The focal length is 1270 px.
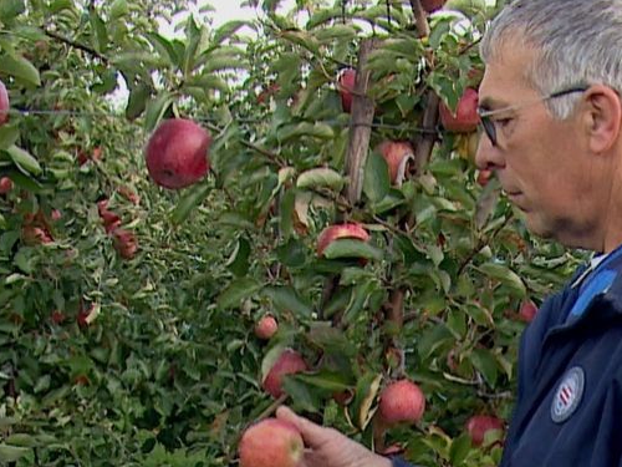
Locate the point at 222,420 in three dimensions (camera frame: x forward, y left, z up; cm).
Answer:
(252, 18, -37)

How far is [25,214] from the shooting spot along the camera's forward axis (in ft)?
13.4

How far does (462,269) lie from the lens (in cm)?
214

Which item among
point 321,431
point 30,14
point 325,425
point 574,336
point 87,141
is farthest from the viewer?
point 87,141

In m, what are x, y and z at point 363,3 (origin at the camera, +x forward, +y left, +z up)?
(2.36, -0.10, 0.43)

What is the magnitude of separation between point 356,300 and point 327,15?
1.64 ft

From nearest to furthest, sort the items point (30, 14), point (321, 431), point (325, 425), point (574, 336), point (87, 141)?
point (574, 336) < point (321, 431) < point (325, 425) < point (30, 14) < point (87, 141)

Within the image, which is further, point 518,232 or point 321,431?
point 518,232

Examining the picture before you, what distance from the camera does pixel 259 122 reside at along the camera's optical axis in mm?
2207

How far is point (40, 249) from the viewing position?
416cm

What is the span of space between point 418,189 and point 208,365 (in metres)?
2.54

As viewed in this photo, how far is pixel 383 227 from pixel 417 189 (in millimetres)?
94

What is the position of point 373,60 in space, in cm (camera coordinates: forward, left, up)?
(201, -10, 27)

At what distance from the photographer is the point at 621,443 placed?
3.91 feet

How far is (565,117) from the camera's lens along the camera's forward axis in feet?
4.19

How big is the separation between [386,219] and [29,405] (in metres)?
2.28

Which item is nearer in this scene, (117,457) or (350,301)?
(350,301)

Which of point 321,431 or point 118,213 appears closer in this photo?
point 321,431

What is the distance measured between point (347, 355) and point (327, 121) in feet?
1.30

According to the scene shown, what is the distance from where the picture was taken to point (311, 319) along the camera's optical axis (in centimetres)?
218

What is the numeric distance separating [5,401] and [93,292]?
0.49 metres

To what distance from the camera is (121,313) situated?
4467 mm

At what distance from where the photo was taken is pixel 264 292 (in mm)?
2091
